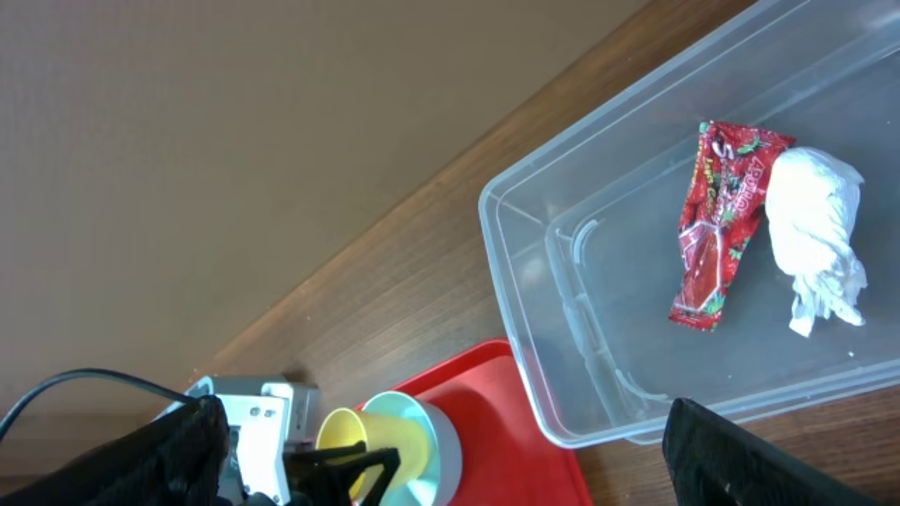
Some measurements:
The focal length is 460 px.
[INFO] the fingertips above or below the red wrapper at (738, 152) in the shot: below
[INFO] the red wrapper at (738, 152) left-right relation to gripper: right
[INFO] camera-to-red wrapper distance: 28.9 cm
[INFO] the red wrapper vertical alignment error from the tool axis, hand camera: up 0.9 cm
